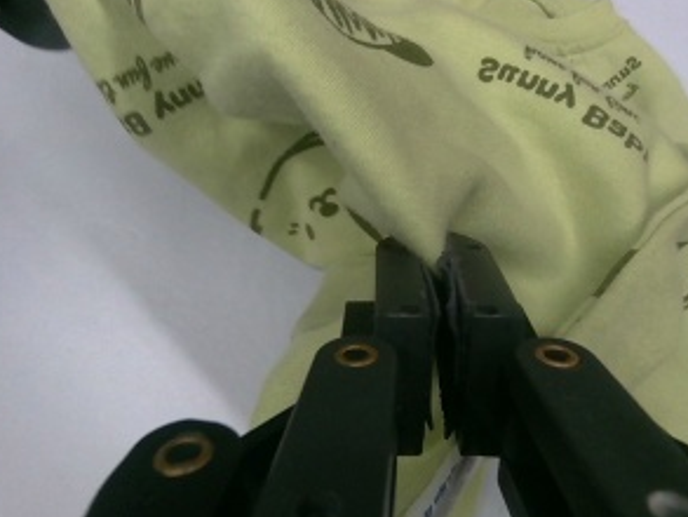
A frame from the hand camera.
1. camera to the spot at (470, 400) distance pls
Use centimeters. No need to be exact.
around 8 cm
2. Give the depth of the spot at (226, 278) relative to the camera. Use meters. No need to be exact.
around 0.21 m
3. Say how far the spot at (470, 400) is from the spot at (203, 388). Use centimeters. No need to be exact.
around 14 cm
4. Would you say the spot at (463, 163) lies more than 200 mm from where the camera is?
no
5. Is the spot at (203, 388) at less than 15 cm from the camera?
no
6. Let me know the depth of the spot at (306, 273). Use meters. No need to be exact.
around 0.21 m
